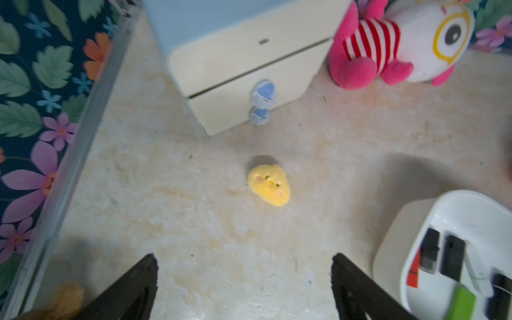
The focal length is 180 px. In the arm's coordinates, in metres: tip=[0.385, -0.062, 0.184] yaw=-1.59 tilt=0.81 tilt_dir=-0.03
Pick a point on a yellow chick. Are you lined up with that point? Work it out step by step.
Yellow chick: at (269, 184)
Spot straight below the gripper: (251, 240)
Gap right in the image ≈ 0.026 m
Gap up in the image ≈ 0.069 m
Image right, in the arm's axes = (cos(yaw), sin(yaw)) = (cos(-1.59), sin(-1.59)) = (-0.019, -1.000)
Image up, in the arm's axes = (-sin(yaw), cos(yaw)) = (1.000, -0.019)
Move = gap right · image right + gap up · image up = 0.026 · (-0.019, -1.000) + 0.069 · (1.000, -0.019) = (0.069, -0.027) m
Target = tip + move = (0.385, -0.062) + (0.069, -0.027) = (0.454, -0.089) m
Length of the move = √(0.069² + (-0.027)²) = 0.074 m
Lined up (within 0.02 m)? 0.074 ≥ 0.02, so no
